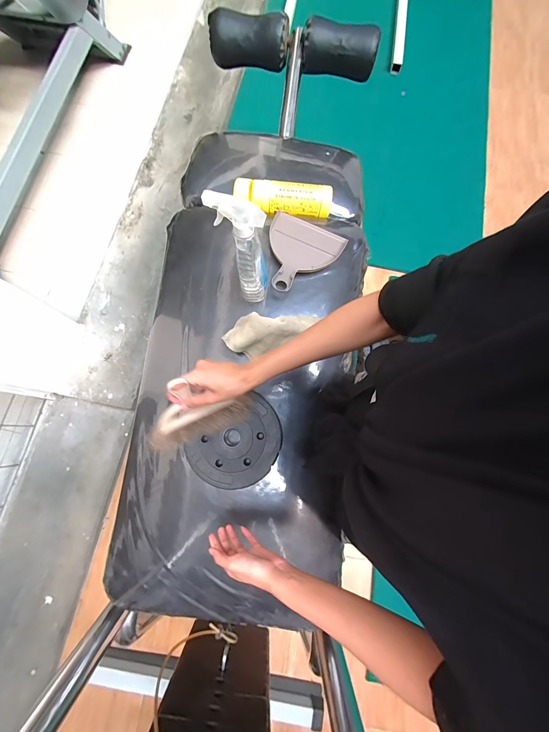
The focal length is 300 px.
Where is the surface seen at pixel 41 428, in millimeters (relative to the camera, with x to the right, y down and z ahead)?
(-900, 239, 1171)

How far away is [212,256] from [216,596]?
670mm

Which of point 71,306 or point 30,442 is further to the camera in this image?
point 71,306

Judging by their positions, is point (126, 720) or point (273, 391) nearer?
point (273, 391)

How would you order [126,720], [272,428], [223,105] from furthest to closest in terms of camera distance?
[223,105]
[126,720]
[272,428]

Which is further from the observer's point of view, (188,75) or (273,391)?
(188,75)

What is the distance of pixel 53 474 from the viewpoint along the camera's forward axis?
1132mm

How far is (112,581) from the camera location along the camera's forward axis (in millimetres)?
576

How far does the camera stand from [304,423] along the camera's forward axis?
594 mm

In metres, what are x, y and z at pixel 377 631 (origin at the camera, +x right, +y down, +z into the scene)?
(0.110, 0.285, 0.325)

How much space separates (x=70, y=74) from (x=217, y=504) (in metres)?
2.433

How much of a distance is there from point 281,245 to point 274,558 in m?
0.563

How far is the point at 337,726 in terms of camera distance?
1.509ft

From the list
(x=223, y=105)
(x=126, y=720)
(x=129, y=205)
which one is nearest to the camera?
(x=126, y=720)

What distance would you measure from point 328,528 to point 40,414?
118.6cm

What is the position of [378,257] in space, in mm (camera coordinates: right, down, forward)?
(600, -627, 1750)

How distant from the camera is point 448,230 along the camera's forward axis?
63.17 inches

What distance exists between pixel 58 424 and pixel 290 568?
116.1cm

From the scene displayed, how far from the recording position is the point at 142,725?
0.996 meters

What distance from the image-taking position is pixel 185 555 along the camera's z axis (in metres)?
0.565

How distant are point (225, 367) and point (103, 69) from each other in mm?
2550

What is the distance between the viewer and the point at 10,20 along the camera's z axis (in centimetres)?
159.7

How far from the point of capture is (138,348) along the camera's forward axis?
1.229m
